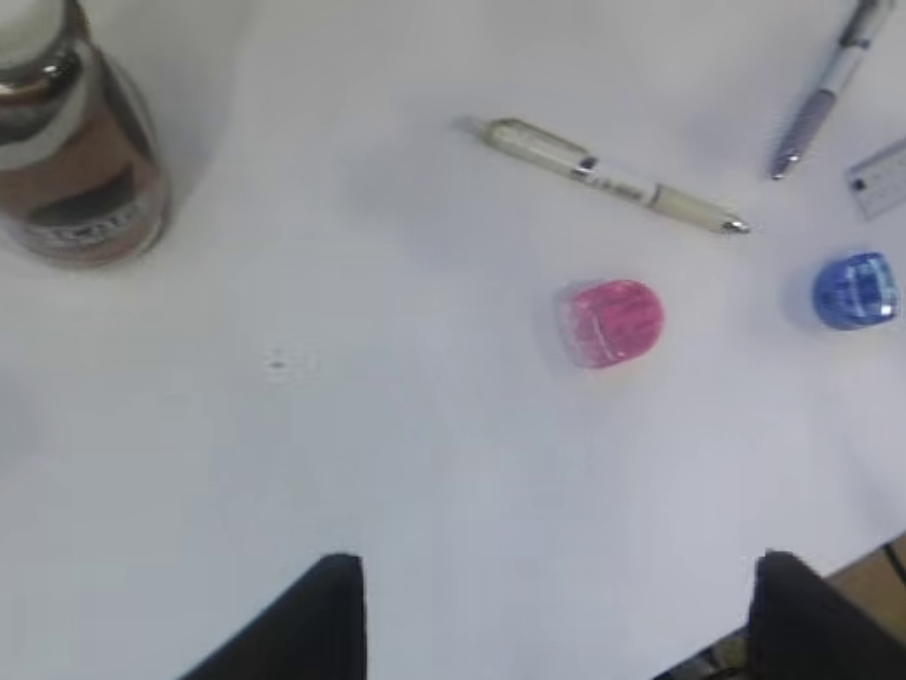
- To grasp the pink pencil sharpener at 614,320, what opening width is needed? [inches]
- 1.7 inches
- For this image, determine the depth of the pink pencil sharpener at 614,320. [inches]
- 15.1 inches
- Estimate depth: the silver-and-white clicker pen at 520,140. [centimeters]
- 38.5 centimeters
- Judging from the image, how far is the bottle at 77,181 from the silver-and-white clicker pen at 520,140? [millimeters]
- 192 millimeters
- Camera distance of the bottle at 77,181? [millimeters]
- 248 millimeters
